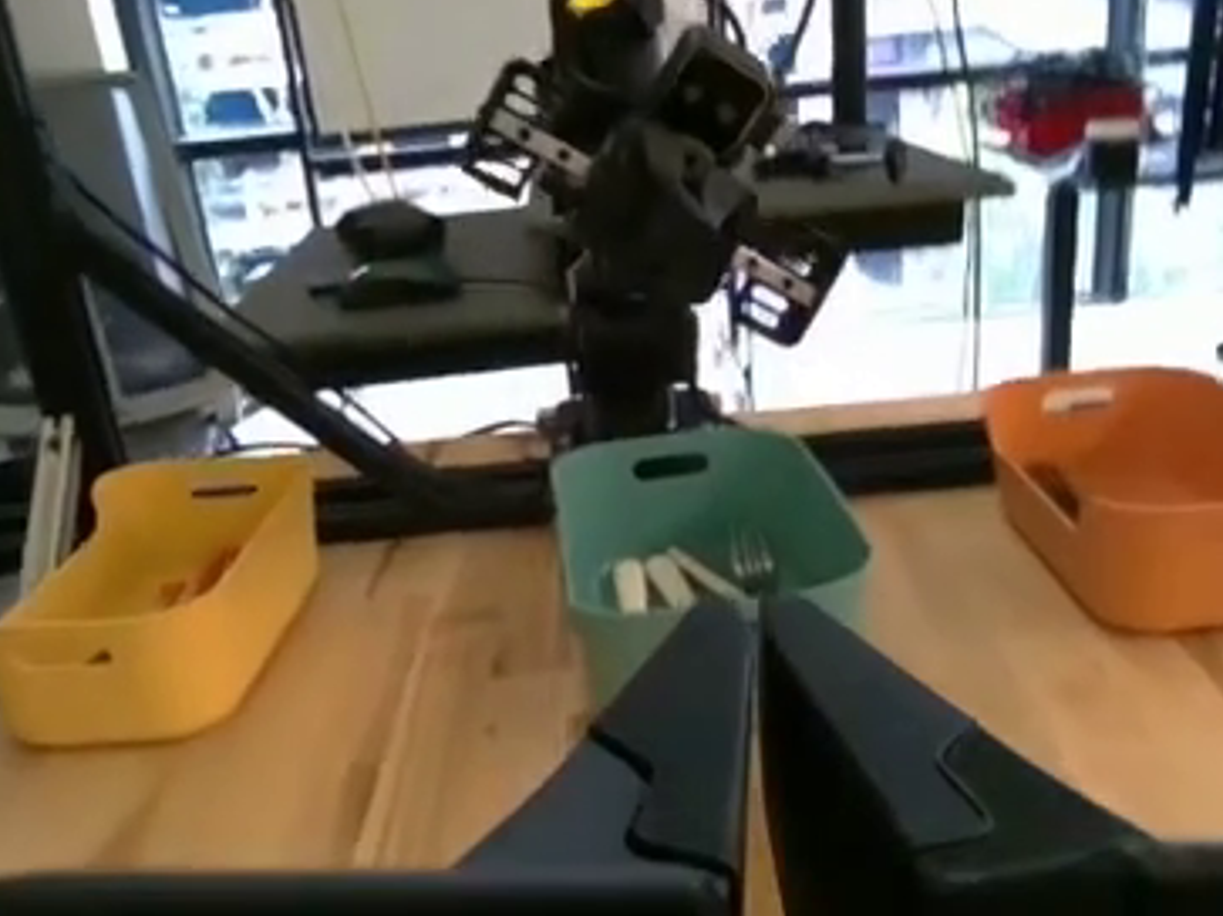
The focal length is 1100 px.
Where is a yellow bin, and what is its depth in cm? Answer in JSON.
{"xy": [119, 658], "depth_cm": 51.3}
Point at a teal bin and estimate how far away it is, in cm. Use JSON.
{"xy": [672, 489], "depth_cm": 66.8}
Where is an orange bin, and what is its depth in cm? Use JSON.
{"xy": [1204, 557], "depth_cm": 53.1}
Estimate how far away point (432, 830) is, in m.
0.473
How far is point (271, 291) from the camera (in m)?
1.185
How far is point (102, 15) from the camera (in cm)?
319.7
